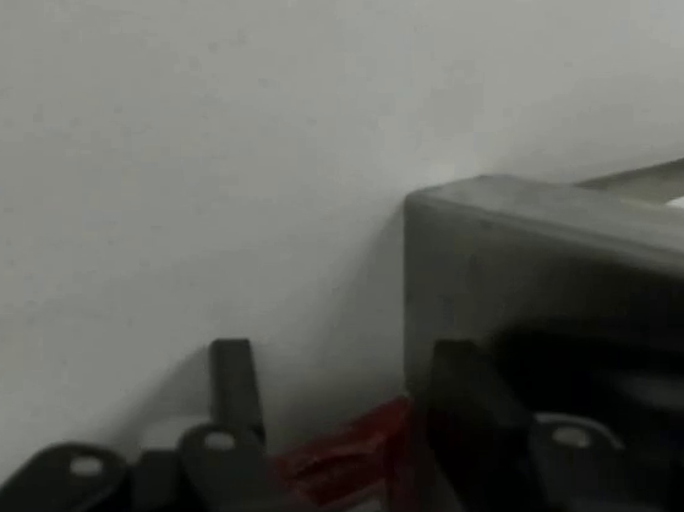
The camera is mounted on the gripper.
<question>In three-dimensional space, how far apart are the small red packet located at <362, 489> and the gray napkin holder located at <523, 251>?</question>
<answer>5.7 centimeters.</answer>
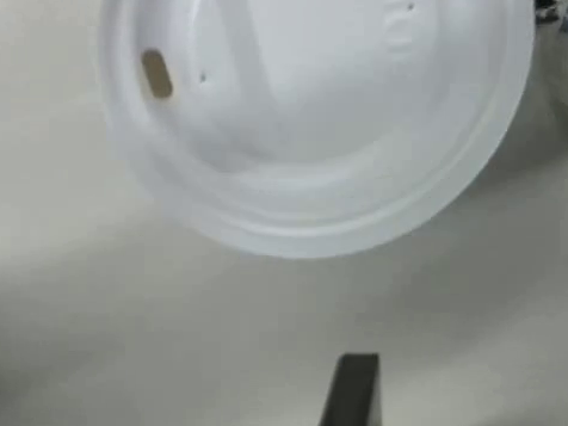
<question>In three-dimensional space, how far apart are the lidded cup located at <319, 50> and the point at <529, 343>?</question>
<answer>21.1 centimeters.</answer>
